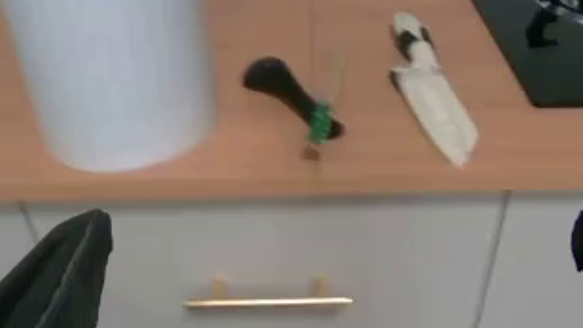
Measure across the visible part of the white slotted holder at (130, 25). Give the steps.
Actual size ≈ 13.7 cm
Edges: (16, 41), (203, 16)
Size in pixels = √((203 - 16)² + (41 - 16)²) = 189 px
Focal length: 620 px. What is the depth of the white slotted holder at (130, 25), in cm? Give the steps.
Depth = focal length × actual size / size in pixels = 620 × 13.7 / 189 = 44.9 cm
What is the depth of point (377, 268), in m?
0.557
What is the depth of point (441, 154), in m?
0.490
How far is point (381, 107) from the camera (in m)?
0.547
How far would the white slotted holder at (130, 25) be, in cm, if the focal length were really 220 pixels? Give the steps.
Depth = focal length × actual size / size in pixels = 220 × 13.7 / 189 = 15.9 cm
